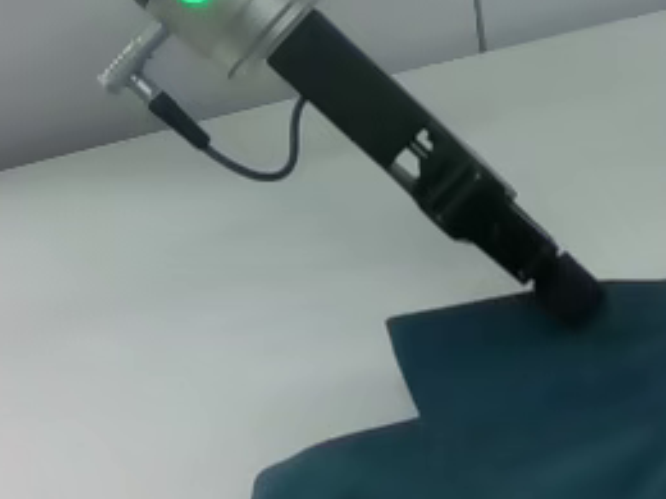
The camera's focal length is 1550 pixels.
- Which is the closer of the two, the spot at (x=503, y=55) or the spot at (x=44, y=359)?
- the spot at (x=44, y=359)
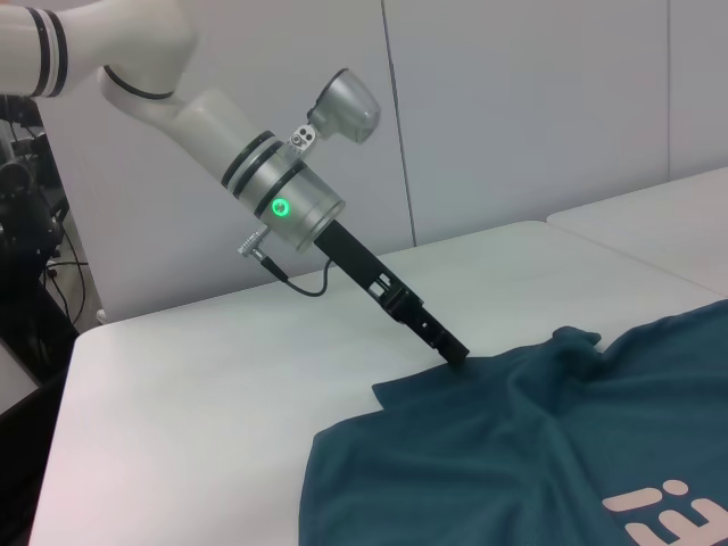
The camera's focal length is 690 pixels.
- Which is the closer of the two, the spot at (x=307, y=296) or the spot at (x=282, y=489)?
- the spot at (x=282, y=489)
